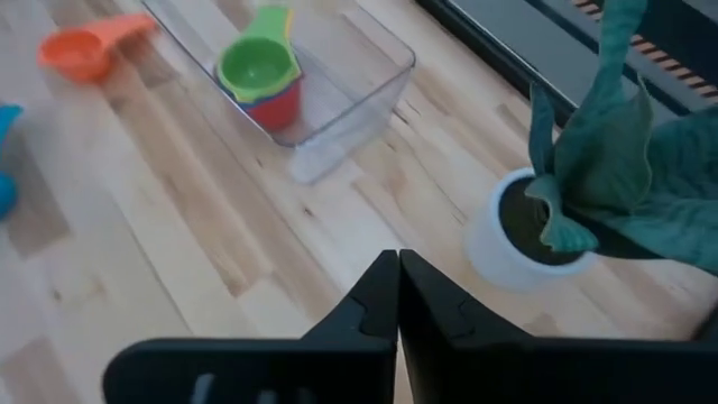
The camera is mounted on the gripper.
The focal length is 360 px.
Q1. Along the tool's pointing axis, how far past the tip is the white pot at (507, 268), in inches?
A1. 7in.

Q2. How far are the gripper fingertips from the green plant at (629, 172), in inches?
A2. 6in.

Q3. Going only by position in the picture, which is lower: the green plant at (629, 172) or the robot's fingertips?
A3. The robot's fingertips.

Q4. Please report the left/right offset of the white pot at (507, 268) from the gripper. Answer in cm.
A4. Right 11cm.

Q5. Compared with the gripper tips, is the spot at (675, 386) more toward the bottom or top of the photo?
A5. Bottom.

